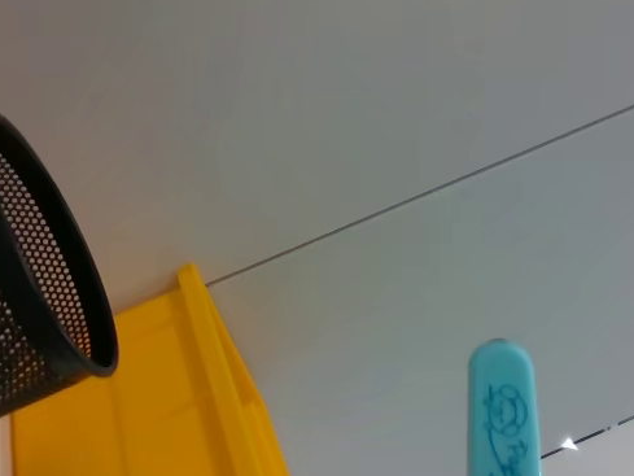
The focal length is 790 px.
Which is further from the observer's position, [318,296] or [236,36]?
[318,296]

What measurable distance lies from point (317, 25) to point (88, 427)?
22.8cm

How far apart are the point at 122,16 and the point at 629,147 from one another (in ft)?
1.086

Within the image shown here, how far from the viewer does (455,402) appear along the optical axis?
0.651m

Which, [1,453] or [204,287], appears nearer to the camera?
[1,453]

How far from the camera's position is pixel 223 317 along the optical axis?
0.490 metres

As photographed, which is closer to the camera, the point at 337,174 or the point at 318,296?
the point at 337,174

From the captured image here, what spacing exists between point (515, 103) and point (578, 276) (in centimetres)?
18.9

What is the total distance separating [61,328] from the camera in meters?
0.199

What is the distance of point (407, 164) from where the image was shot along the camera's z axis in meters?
0.459

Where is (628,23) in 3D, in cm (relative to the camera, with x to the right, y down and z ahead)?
(17.2, -11.8, 44.7)

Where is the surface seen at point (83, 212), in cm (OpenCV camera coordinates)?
(-11.9, -1.3, 40.6)

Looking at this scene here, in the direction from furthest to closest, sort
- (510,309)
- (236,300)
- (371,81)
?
(510,309) → (236,300) → (371,81)

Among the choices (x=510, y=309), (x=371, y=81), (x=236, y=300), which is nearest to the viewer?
(x=371, y=81)

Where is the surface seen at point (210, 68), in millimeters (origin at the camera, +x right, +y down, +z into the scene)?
(-50, -80, 378)

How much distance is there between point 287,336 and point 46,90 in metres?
0.235

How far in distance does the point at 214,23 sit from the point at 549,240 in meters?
0.295

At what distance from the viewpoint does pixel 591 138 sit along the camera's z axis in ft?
1.630

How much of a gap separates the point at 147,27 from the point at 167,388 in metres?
0.173

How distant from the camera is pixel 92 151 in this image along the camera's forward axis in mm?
385

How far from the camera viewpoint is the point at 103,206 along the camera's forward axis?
16.04 inches

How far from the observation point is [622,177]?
0.531 metres

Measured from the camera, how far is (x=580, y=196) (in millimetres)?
529
